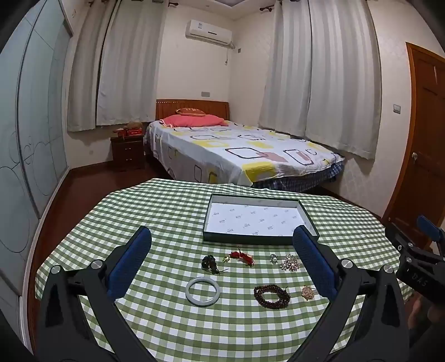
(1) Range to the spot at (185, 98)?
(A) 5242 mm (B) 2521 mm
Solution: B
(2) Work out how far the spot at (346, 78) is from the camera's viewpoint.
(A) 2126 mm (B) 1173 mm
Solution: B
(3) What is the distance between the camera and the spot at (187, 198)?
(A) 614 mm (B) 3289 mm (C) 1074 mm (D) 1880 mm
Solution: A
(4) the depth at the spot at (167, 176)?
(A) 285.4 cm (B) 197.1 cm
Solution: B
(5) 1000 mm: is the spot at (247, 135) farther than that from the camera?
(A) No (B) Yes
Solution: B
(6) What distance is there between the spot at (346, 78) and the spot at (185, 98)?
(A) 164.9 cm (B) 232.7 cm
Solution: B
